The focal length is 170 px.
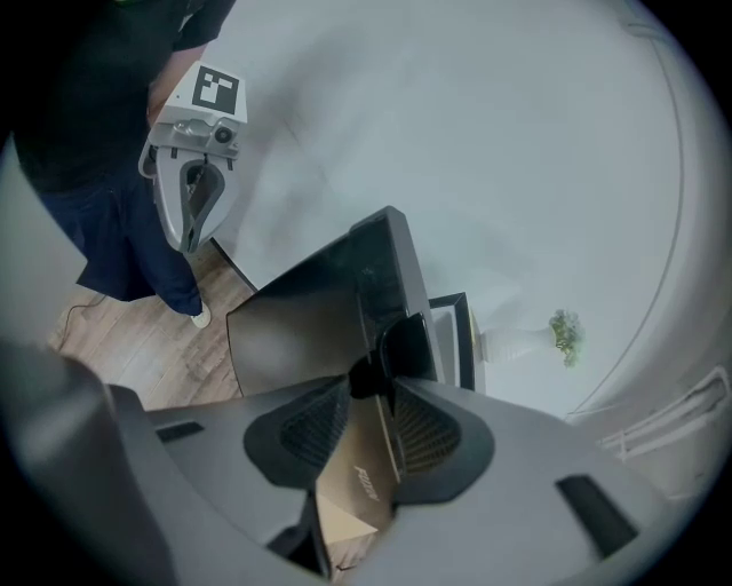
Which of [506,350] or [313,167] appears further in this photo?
[313,167]

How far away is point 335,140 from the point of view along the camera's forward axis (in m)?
0.380

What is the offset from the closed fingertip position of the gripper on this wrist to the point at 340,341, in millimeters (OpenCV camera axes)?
(-15, -17, 18)

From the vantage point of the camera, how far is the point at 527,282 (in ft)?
1.474

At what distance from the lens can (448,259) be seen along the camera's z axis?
0.508m

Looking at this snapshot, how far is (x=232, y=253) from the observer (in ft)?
2.896

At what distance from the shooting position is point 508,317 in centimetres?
55.9

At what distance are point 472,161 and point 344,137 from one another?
13.17 inches

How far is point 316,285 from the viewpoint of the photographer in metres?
0.137

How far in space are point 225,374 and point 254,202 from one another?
1.002m

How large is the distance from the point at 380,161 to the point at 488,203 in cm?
30.4

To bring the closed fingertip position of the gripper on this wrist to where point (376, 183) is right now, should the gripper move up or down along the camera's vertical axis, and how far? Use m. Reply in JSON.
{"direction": "up", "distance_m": 0.356}

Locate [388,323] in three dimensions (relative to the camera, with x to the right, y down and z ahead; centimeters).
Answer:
(1.2, 2.0, 11.2)

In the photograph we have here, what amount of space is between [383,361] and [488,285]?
0.566m

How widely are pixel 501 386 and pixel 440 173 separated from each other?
1.173 metres

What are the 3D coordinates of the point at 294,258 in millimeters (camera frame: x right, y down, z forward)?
(-337, -155, 730)

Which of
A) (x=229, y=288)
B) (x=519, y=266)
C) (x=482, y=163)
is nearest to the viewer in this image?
(x=482, y=163)

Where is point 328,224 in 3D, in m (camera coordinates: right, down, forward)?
(-0.142, -0.234, 0.566)

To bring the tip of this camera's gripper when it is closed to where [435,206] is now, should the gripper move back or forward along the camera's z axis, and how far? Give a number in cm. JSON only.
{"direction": "forward", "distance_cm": 31.7}

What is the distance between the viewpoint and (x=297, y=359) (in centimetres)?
14.3

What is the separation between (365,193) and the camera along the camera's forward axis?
462 mm

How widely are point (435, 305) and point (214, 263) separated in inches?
50.78

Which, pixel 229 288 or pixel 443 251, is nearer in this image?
pixel 443 251

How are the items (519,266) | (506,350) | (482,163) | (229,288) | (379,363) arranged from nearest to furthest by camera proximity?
1. (379,363)
2. (482,163)
3. (506,350)
4. (519,266)
5. (229,288)

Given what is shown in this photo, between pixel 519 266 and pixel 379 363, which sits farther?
pixel 519 266

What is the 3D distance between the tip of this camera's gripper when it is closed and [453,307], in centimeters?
23.9

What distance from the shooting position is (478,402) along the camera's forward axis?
60mm
